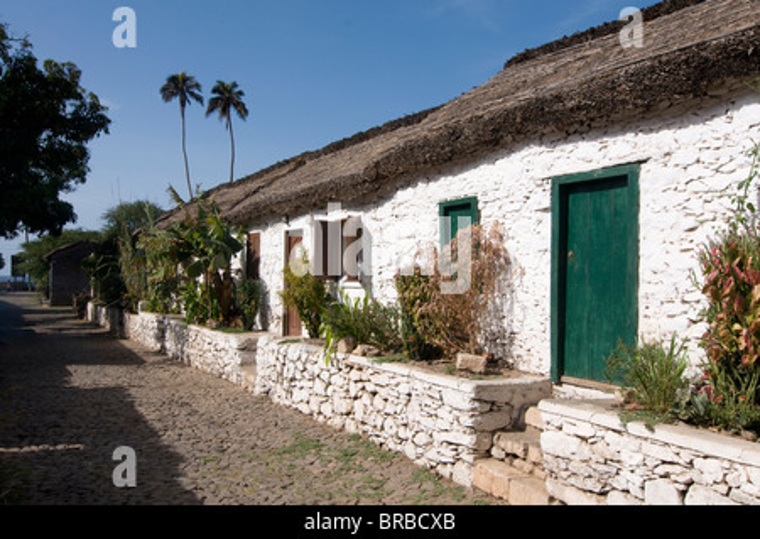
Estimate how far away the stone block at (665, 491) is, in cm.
321.5
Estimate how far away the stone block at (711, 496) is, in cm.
301.8
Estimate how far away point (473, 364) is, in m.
5.088
